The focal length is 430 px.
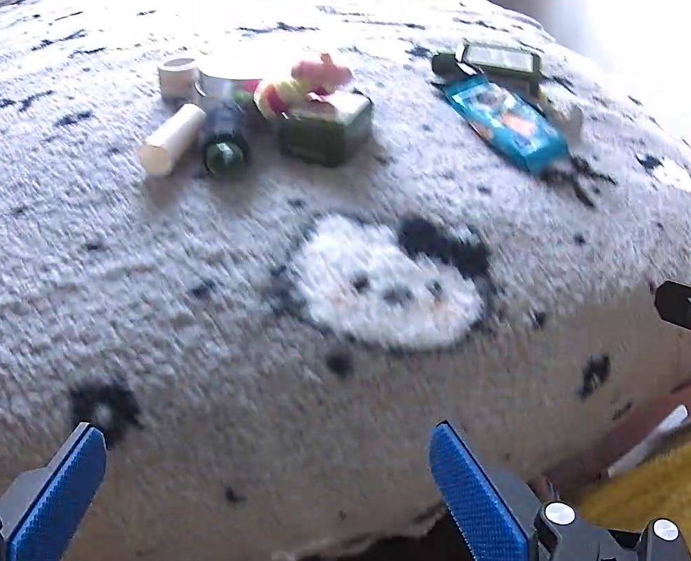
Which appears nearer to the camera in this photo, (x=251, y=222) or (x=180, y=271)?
(x=180, y=271)

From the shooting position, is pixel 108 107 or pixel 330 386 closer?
pixel 330 386

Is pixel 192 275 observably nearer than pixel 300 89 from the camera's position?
Yes

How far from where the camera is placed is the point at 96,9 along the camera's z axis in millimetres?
513

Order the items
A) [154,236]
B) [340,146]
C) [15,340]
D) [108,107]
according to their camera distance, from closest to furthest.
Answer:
1. [15,340]
2. [154,236]
3. [340,146]
4. [108,107]

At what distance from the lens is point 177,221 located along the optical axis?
187 millimetres

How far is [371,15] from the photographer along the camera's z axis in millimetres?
517

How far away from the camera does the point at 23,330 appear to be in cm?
13.8

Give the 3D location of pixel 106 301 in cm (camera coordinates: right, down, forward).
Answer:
(-9.6, 0.8, 15.4)

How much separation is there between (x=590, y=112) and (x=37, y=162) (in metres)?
0.526

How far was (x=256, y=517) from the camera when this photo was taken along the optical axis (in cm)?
15.9

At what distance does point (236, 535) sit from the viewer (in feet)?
0.537

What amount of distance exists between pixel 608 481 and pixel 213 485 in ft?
1.611

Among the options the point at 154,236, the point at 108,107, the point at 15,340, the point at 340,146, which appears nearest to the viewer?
the point at 15,340

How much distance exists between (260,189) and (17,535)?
18.7cm

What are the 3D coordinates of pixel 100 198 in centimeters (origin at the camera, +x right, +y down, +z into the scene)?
(-12.5, -4.5, 19.2)

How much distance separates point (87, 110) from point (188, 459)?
0.872 feet

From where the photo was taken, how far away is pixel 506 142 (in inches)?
10.54

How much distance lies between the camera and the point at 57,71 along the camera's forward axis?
0.328m

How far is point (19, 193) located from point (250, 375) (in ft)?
0.582

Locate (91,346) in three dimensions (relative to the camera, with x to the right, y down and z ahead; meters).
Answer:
(-0.096, 0.025, 0.141)

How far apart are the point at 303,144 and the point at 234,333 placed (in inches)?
4.92

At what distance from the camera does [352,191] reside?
0.709 ft
